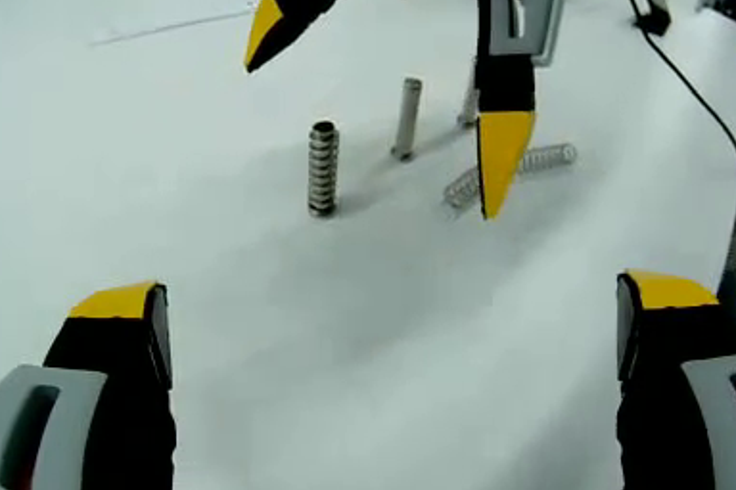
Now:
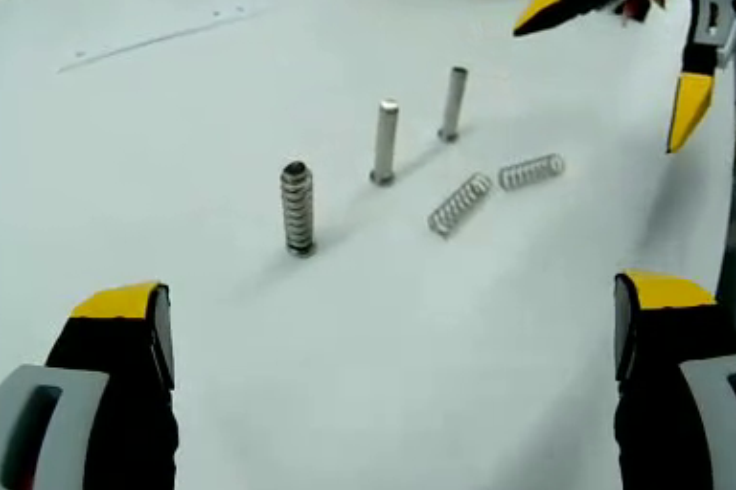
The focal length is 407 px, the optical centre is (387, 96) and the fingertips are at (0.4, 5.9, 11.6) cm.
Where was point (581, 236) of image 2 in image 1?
[590, 221]
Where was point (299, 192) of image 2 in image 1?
[327, 150]
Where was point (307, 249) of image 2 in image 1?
[328, 211]
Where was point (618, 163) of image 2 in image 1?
[628, 159]
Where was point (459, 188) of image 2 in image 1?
[475, 167]
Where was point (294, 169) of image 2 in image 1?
[323, 127]
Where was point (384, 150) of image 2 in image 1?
[406, 126]
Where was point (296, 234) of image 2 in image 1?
[318, 194]
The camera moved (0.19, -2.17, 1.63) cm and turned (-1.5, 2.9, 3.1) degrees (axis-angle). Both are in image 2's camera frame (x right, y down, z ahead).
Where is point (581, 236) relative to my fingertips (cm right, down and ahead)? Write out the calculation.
In image 1: (590, 221)
Lens distortion: too large to triangulate
Depth ≈ 23.2 cm
Right of the camera ≈ 12.6 cm
Down from the camera ≈ 9.1 cm
From the fingertips = (right, down, depth) - fingertips = (12.6, 9.1, 23.2) - (0.4, 5.9, 11.6) = (12.2, 3.2, 11.6) cm
Between the fingers? no
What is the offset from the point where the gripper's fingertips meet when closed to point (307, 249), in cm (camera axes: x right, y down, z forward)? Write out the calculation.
In image 1: (328, 211)
Lens distortion: too large to triangulate
Depth ≈ 21.0 cm
Right of the camera ≈ -4.4 cm
Down from the camera ≈ 8.5 cm
From the fingertips = (right, down, depth) - fingertips = (-4.4, 8.5, 21.0) - (0.4, 5.9, 11.6) = (-4.8, 2.6, 9.4) cm
Between the fingers? no
